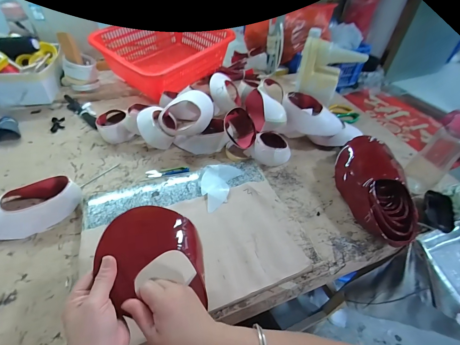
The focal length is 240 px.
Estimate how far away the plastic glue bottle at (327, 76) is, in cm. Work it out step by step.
Edges: (354, 51), (324, 106)
Real span ~ 19.9 cm
Span in pixels = sqrt((354 - 324)**2 + (106 - 51)**2) = 63 px
Depth = focal length * real span / span in pixels = 240 * 19.9 / 63 = 75.8 cm
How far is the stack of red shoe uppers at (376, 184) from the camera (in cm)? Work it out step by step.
Edges: (348, 141), (408, 243)
Real span ~ 26.5 cm
Span in pixels = sqrt((408 - 348)**2 + (243 - 141)**2) = 118 px
Depth = focal length * real span / span in pixels = 240 * 26.5 / 118 = 53.9 cm
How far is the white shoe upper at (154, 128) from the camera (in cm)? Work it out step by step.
Edges: (146, 107), (163, 149)
Real span ~ 11.9 cm
Span in pixels = sqrt((163 - 146)**2 + (149 - 107)**2) = 45 px
Depth = focal length * real span / span in pixels = 240 * 11.9 / 45 = 63.5 cm
